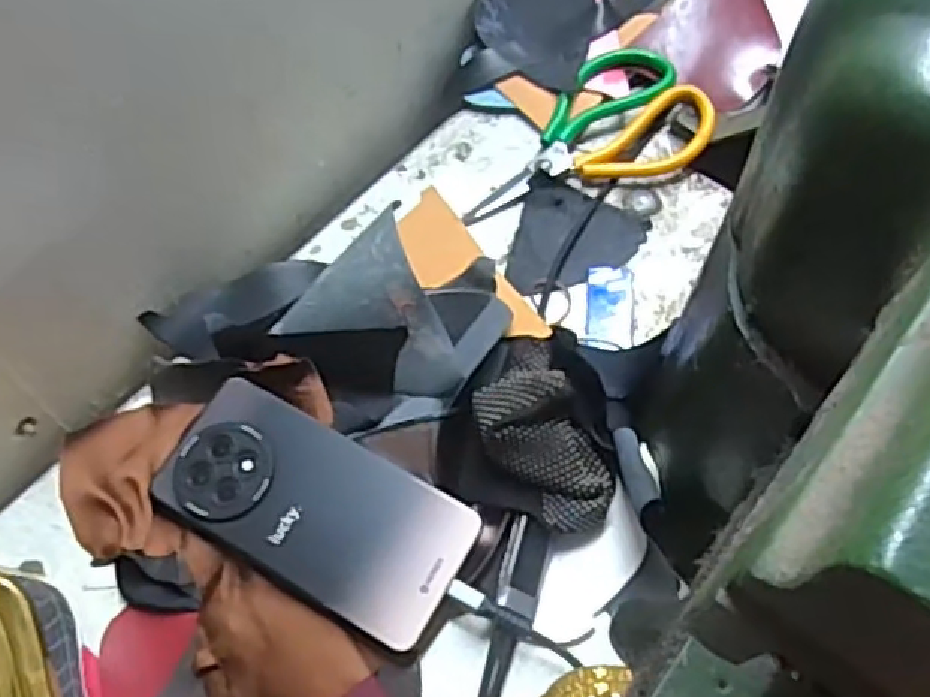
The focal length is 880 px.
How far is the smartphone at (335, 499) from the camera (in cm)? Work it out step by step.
Edge pixels: (183, 436), (447, 590)
Actual span across the line of sight ≈ 15.5 cm
Apparent span = √((447 − 183)² + (590 − 436)²) = 306 px
Distance = focal length × actual span / apparent span = 880 × 15.5 / 306 = 44.6 cm
